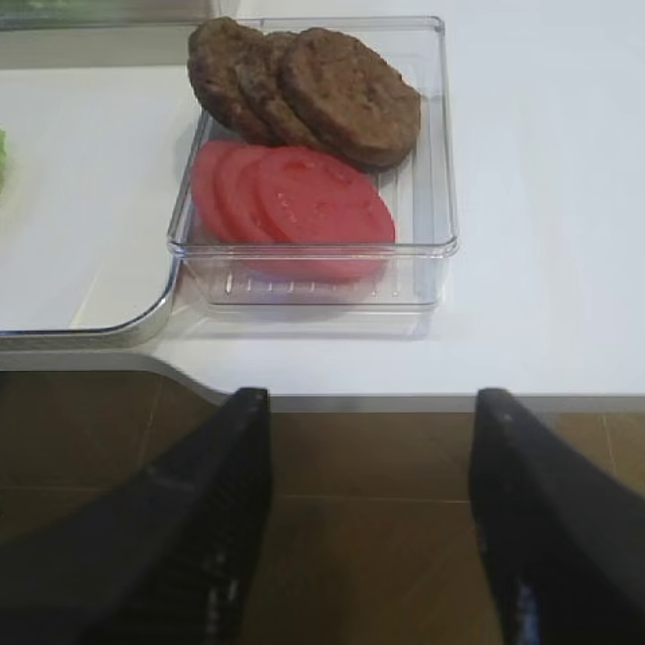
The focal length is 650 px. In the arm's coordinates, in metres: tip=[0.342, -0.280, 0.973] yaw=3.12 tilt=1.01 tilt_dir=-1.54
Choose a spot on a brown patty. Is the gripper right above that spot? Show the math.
Brown patty: pixel (352, 100)
Spot straight below the gripper: (405, 614)
Offset right in the picture ≈ -0.020 m
Offset up in the picture ≈ 0.261 m
Picture right, in the arm's axes = (cos(yaw), sin(yaw)) = (cos(3.12), sin(3.12)) = (-1.000, 0.022)
Picture up, in the arm's axes = (-sin(yaw), cos(yaw)) = (-0.022, -1.000)
Move = offset right × picture right + offset up × picture up = -0.020 × (-1.000, 0.022) + 0.261 × (-0.022, -1.000) = (0.014, -0.261) m
Target = tip + move = (0.342, -0.280) + (0.014, -0.261) = (0.356, -0.541) m
Distance to move = √(0.014² + (-0.261)²) = 0.261 m
Lined up (within 0.02 m)? 0.261 ≥ 0.02, so no
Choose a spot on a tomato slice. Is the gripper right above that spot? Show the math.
Tomato slice: pixel (317, 200)
Spot straight below the gripper: (405, 614)
Offset right in the picture ≈ -0.037 m
Offset up in the picture ≈ 0.189 m
Picture right, in the arm's axes = (cos(yaw), sin(yaw)) = (cos(3.12), sin(3.12)) = (-1.000, 0.022)
Picture up, in the arm's axes = (-sin(yaw), cos(yaw)) = (-0.022, -1.000)
Move = offset right × picture right + offset up × picture up = -0.037 × (-1.000, 0.022) + 0.189 × (-0.022, -1.000) = (0.033, -0.190) m
Target = tip + move = (0.342, -0.280) + (0.033, -0.190) = (0.375, -0.470) m
Distance to move = √(0.033² + (-0.190)²) = 0.193 m
Lined up (within 0.02 m)? 0.193 ≥ 0.02, so no
